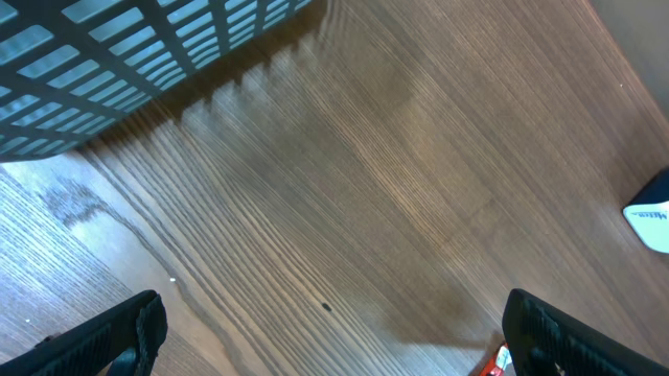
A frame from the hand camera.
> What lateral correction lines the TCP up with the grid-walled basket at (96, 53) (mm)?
127 millimeters left
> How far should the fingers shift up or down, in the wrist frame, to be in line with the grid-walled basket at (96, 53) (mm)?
58 millimeters up
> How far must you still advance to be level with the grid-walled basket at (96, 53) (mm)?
Roughly 122 millimeters
